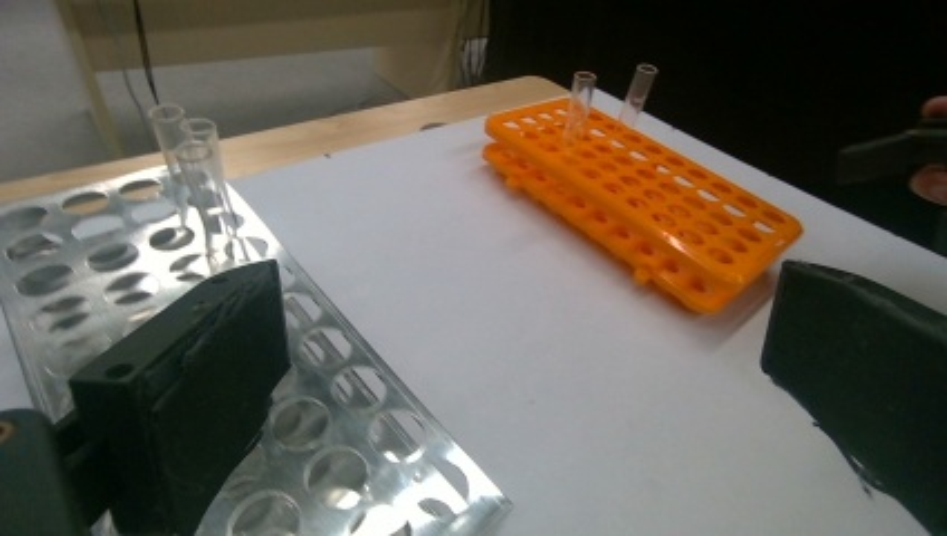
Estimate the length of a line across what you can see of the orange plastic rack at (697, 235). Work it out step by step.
True size ≈ 23.8 cm
Edge pixels: (487, 124), (760, 272)
Size in pixels = sqrt((760 - 487)^2 + (272 - 124)^2) = 311 px
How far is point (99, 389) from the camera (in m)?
0.05
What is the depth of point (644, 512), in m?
0.23
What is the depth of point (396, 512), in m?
0.15
